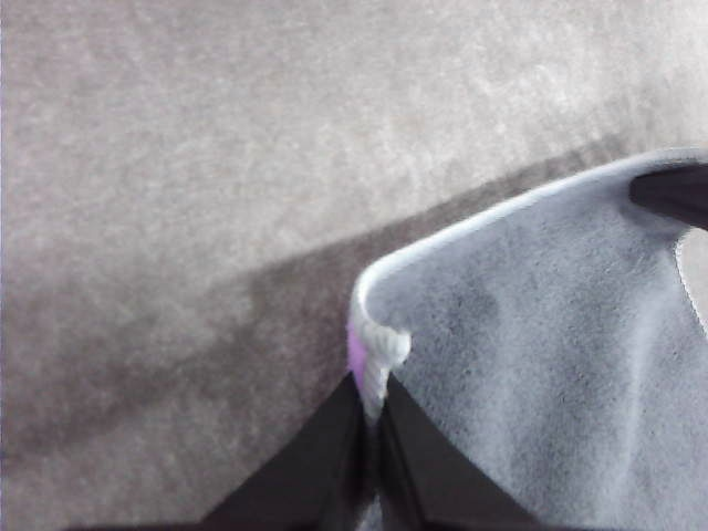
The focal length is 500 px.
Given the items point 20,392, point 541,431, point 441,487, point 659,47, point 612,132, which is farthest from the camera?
point 659,47

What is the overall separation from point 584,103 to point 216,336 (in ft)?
0.655

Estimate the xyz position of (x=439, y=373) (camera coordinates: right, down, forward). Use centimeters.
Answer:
(2.2, 3.4, 15.5)

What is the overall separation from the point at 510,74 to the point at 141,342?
0.173m

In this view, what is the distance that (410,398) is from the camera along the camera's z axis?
108 mm

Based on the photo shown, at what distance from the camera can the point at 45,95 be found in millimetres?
112

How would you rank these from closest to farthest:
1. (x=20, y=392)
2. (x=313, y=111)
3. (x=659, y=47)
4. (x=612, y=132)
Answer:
(x=20, y=392), (x=313, y=111), (x=612, y=132), (x=659, y=47)

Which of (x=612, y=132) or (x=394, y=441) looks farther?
(x=612, y=132)

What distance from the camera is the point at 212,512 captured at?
0.228 feet

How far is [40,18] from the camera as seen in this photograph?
0.114 m

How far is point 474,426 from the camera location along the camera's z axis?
0.517ft

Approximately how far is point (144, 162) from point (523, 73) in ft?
0.525

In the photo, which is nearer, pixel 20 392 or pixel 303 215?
pixel 20 392

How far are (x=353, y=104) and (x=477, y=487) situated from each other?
0.120m

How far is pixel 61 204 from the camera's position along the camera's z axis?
0.110 metres

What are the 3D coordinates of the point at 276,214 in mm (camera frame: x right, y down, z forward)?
(-25, -14, 137)

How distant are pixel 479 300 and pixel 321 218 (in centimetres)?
6.2

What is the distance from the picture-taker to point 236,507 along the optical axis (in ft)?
0.231

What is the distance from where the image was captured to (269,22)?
0.482 feet

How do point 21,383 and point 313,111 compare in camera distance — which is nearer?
point 21,383

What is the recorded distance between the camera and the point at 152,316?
0.379 ft

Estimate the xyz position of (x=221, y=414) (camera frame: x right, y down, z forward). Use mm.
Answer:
(-35, 36, 120)

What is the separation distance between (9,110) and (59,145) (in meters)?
0.012
